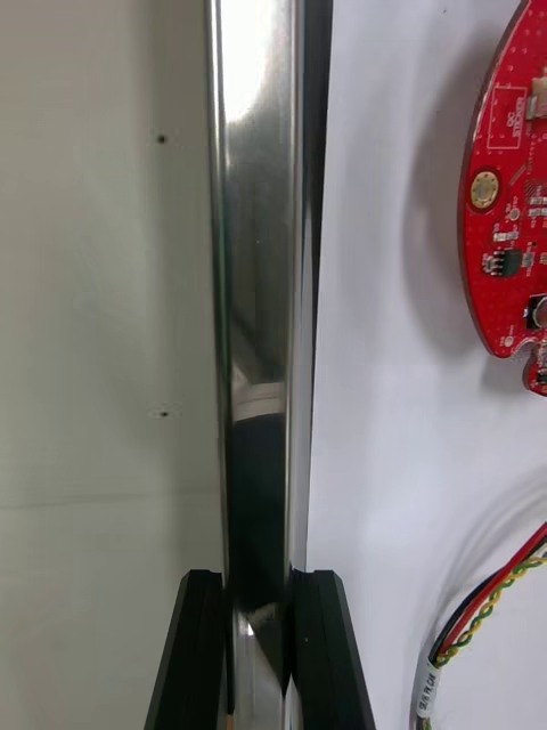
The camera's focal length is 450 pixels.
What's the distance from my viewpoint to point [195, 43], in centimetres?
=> Roughly 9.3 centimetres
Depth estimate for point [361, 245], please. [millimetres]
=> Roughly 111 millimetres
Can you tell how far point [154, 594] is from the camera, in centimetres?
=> Roughly 13.8 centimetres
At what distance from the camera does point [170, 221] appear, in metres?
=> Roughly 0.103 metres
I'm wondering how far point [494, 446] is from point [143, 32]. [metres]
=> Roughly 0.140 metres
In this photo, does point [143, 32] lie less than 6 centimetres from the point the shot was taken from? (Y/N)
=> N
